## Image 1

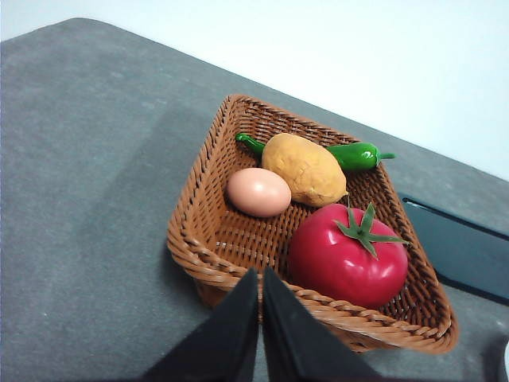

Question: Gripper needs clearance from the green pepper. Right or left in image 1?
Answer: left

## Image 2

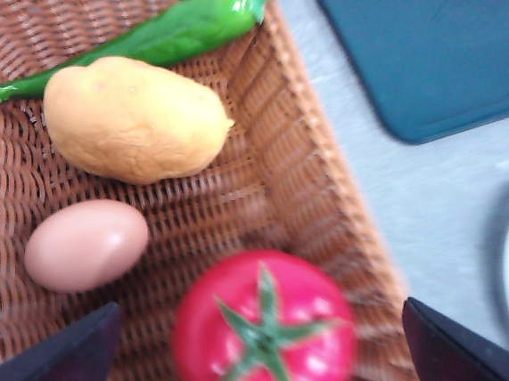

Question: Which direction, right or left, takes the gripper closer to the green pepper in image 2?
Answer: left

